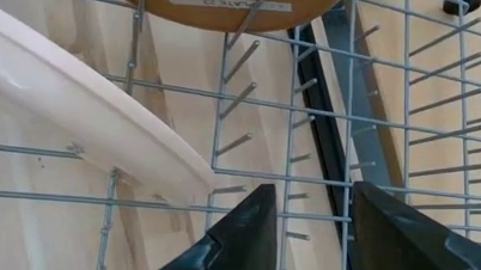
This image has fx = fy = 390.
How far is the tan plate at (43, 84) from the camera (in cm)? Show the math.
Physical size ≈ 2.5 cm
Endpoints: (27, 109), (66, 51)
Size in pixels = sqrt((66 - 27)^2 + (109 - 51)^2) = 70 px
Distance from the camera = focal length * physical size / size in pixels = 390 * 2.5 / 70 = 13.9 cm
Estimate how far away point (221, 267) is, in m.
0.063
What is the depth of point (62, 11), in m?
0.349
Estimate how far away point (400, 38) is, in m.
0.463
